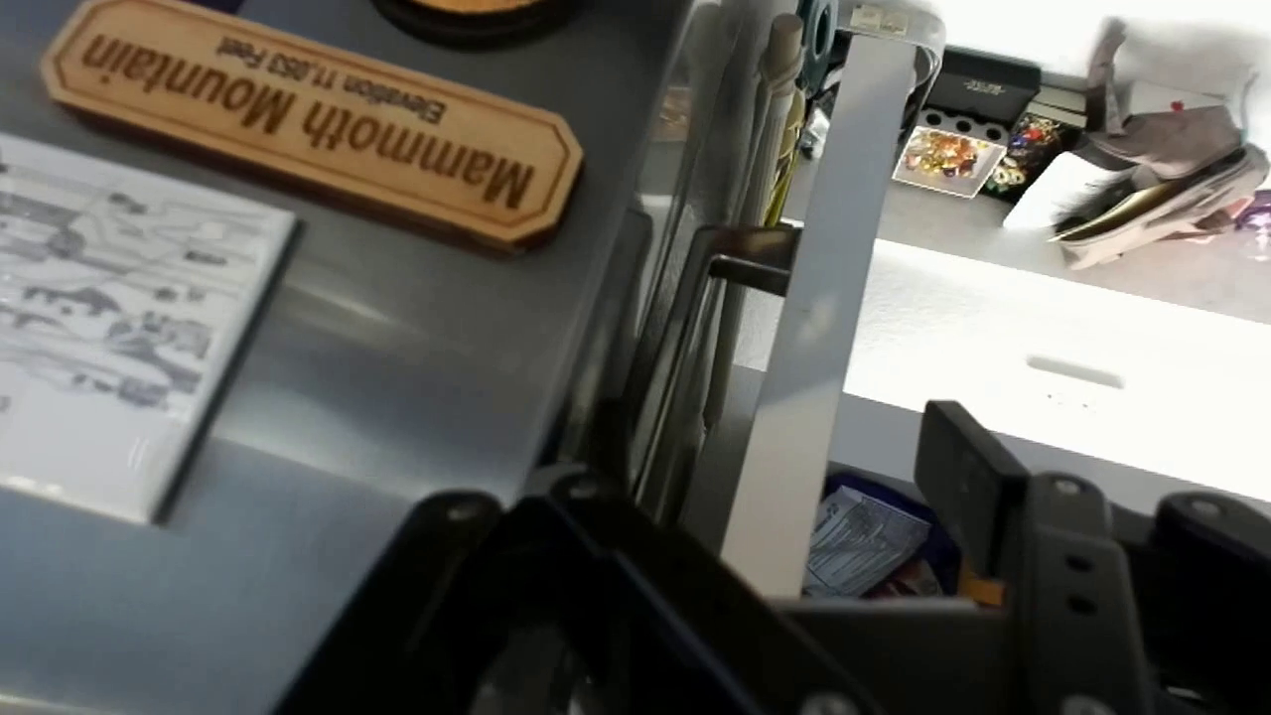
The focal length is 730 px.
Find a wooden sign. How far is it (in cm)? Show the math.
Location: (318, 125)
Endpoints: (61, 30), (569, 195)
Span in the image = √((569 - 61)² + (195 - 30)²) = 534 px
Real span ≈ 11.4 cm
Distance = focal length · real span / span in the image = 730 · 11.4 / 534 = 15.6 cm
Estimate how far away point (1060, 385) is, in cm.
87.8
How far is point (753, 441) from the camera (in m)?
0.169
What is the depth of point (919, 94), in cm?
85.1
